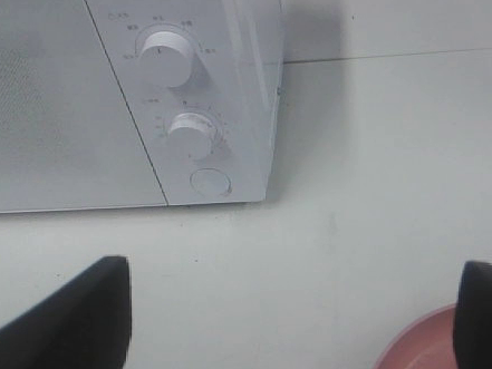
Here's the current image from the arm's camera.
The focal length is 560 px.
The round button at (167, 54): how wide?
1.4 in
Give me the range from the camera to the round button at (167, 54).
14.9 in
